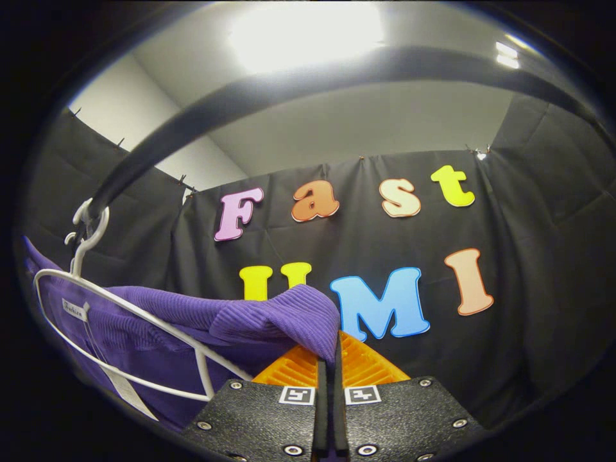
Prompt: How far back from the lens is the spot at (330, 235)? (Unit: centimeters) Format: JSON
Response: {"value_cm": 87.7}

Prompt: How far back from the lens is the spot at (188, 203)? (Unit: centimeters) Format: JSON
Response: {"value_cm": 121.5}

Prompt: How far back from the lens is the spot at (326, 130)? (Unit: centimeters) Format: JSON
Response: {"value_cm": 218.5}

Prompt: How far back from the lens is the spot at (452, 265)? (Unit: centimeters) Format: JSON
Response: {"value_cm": 63.8}

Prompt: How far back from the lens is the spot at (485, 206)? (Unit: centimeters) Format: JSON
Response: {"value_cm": 68.9}

